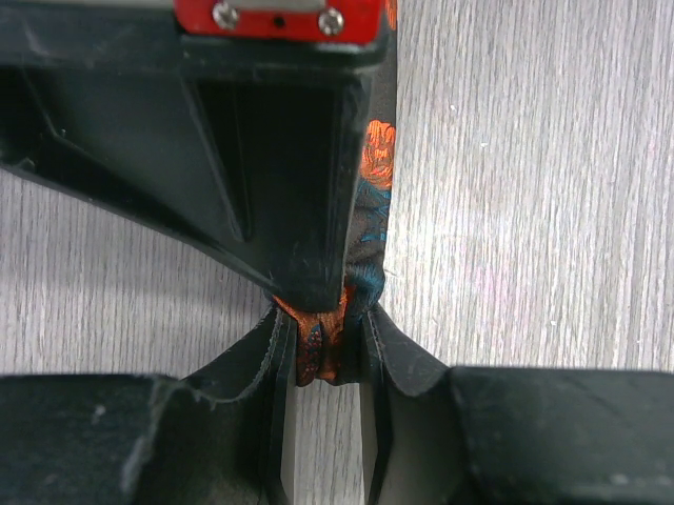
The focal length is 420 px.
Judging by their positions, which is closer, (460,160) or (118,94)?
(118,94)

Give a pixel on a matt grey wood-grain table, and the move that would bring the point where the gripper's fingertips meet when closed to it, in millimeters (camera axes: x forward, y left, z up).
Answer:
(527, 209), offset (11, -77, 36)

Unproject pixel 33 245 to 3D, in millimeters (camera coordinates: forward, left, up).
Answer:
(146, 109, 3)

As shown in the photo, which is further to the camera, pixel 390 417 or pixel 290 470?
pixel 290 470

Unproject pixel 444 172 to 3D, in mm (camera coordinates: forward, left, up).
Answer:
(157, -41, 31)

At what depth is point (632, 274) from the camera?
16.4 cm

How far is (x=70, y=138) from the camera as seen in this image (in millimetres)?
74

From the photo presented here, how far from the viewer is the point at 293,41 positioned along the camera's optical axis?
44 millimetres

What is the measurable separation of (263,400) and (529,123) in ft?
0.474

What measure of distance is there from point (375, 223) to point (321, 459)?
0.094 meters

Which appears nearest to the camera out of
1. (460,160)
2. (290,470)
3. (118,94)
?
(118,94)

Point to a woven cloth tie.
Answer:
[370,253]

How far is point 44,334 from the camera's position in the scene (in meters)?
0.147

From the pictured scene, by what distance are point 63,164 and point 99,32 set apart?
0.128ft

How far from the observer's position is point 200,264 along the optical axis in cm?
15.1

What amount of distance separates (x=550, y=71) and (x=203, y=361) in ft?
0.566

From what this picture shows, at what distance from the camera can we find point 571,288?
0.162 m

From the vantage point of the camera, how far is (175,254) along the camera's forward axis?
0.492 ft

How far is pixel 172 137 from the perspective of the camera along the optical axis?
74 mm
